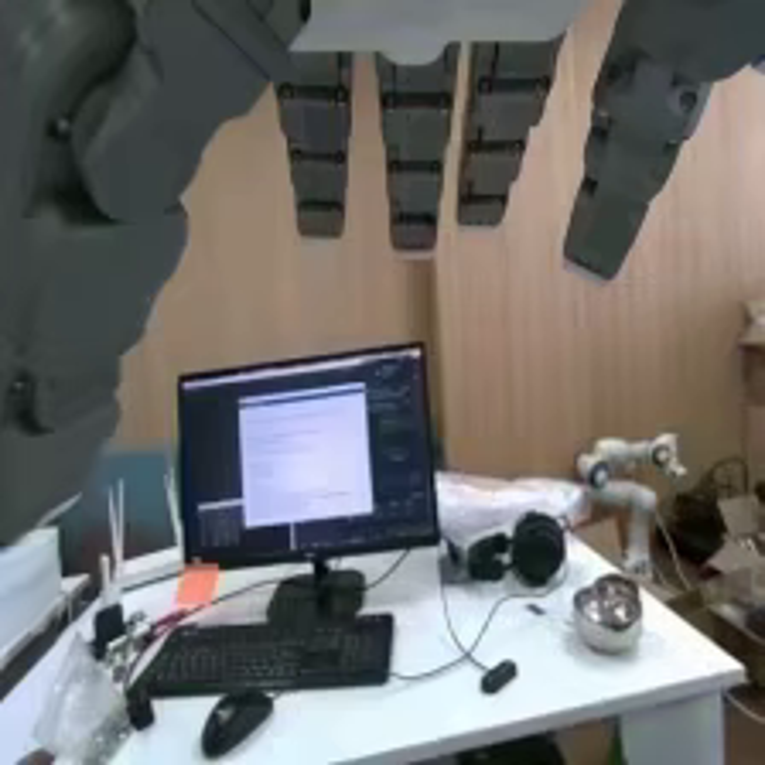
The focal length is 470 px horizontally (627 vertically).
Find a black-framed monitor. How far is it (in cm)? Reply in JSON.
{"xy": [315, 459], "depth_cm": 99.6}
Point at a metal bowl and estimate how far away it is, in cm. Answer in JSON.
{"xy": [609, 613], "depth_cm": 77.9}
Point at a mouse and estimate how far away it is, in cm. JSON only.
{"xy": [233, 718], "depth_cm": 66.9}
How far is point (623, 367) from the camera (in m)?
2.798
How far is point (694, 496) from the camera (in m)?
2.835
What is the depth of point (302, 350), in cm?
262.8
